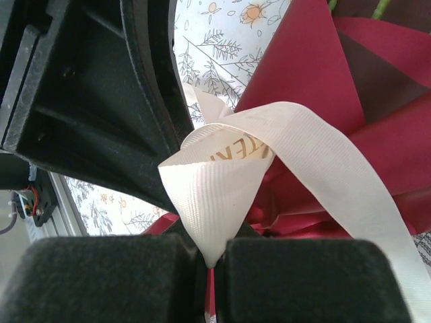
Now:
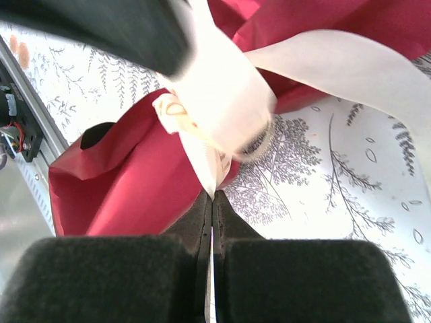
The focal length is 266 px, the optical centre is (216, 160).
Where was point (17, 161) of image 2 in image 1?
[27, 222]
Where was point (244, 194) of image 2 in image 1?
hidden
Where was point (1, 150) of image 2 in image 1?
[13, 208]
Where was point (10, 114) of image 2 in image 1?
[30, 179]
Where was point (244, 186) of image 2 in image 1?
hidden
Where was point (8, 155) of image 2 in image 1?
[18, 214]
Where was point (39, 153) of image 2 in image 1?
[50, 219]
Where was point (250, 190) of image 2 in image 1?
hidden
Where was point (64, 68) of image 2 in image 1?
hidden
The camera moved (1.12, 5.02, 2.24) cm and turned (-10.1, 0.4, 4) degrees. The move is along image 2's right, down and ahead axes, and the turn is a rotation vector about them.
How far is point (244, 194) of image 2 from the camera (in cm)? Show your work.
Same point in image 1: hidden, so can't triangulate
Depth by eye ~ 21.1 cm
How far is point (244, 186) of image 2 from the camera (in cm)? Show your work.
Same point in image 1: hidden, so can't triangulate
Depth by eye ~ 21.0 cm
